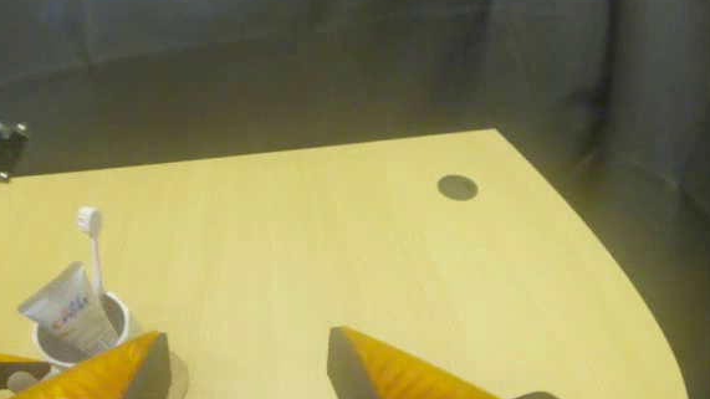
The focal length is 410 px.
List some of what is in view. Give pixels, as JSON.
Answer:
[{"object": "cup", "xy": [123, 325]}]

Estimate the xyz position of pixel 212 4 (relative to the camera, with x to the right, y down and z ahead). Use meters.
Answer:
(-0.194, -0.322, 0.489)

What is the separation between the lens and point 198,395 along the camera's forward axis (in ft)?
0.890

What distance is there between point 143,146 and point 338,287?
46.5 centimetres

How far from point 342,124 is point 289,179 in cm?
17.1

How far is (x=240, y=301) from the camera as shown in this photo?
1.186ft

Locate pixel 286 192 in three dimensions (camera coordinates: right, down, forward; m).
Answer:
(-0.089, -0.011, 0.519)

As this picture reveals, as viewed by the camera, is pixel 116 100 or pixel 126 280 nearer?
pixel 126 280

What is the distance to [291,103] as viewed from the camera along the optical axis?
0.615 meters

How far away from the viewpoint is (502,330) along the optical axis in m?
0.341

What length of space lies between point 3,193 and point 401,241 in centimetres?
63.3

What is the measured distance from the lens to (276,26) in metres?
0.529

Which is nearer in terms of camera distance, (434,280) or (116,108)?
(434,280)

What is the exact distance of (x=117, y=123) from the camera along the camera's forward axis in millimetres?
580

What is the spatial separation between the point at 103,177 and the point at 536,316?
2.062ft

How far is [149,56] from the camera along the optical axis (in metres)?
0.521

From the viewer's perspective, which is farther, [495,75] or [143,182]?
[495,75]

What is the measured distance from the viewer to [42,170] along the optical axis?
0.602 meters
